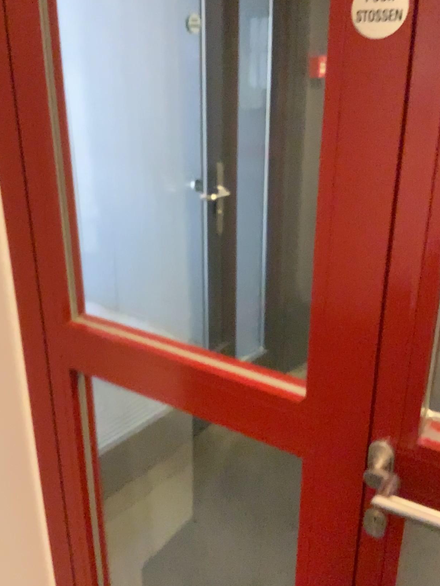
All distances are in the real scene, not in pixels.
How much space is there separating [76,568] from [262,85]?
2.06 m

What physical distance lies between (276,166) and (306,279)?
1.87 feet

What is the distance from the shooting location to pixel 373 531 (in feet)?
2.73

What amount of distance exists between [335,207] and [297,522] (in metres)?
0.51

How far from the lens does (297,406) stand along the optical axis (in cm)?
83

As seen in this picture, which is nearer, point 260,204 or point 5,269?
point 5,269

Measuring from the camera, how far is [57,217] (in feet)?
3.28

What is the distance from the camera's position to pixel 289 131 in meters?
2.64

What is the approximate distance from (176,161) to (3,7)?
0.78 meters

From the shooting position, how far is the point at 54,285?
3.43 feet

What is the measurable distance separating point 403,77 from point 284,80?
82.6 inches

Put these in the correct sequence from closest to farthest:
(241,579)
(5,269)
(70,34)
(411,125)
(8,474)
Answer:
(411,125)
(5,269)
(8,474)
(241,579)
(70,34)

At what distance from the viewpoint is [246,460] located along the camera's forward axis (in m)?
2.43

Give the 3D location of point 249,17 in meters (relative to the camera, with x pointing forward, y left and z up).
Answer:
(2.46, -0.13, 1.18)

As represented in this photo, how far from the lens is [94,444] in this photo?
4.14 feet

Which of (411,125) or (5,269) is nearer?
(411,125)

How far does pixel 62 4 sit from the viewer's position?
268cm

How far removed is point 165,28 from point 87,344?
943 millimetres

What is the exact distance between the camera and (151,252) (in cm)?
161

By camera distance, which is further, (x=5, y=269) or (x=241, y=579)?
(x=241, y=579)

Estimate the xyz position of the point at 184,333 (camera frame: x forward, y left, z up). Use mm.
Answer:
(1889, 115, -132)

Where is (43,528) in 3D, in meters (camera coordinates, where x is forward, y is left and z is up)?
(1.32, 0.39, -0.53)

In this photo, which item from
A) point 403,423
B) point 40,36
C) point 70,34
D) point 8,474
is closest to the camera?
point 403,423
